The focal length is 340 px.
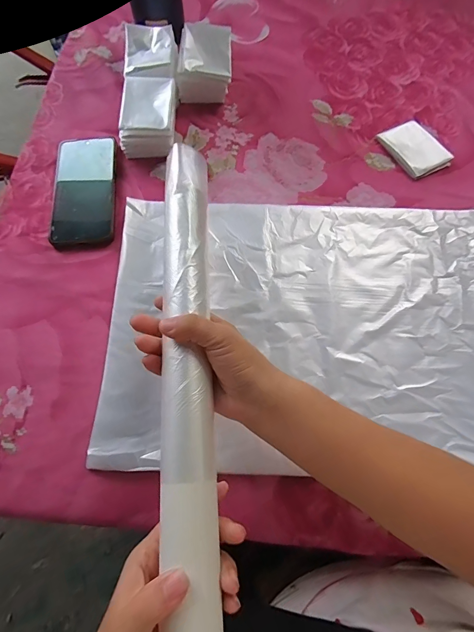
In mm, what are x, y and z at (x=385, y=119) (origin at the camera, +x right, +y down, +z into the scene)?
(211, -279, 477)

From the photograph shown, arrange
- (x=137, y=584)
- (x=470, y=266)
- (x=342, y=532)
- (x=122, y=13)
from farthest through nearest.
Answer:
(x=122, y=13) > (x=470, y=266) > (x=342, y=532) > (x=137, y=584)

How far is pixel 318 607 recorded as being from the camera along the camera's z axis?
299 mm

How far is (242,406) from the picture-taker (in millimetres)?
259

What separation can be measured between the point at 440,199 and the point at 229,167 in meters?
0.276

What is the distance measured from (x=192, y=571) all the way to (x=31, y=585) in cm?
85.4

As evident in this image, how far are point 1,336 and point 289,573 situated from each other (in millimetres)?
401

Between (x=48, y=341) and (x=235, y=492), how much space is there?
249 mm

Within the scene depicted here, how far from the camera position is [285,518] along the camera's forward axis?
12.27 inches

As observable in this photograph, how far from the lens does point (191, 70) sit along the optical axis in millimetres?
441

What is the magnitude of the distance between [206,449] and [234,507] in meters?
0.101

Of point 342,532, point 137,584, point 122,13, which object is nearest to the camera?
point 137,584

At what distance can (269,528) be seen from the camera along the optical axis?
0.308 m

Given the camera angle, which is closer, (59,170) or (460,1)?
(59,170)

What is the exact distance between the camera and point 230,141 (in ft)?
1.502

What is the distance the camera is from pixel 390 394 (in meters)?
0.342

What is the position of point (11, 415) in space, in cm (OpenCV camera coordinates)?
(-22.7, 10.0, 33.9)

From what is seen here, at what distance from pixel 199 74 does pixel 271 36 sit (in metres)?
0.182

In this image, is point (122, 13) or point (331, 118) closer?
point (331, 118)

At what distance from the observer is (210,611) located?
208mm

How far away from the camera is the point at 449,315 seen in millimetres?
372

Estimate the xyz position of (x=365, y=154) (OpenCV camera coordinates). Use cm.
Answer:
(17.4, -21.8, 45.4)
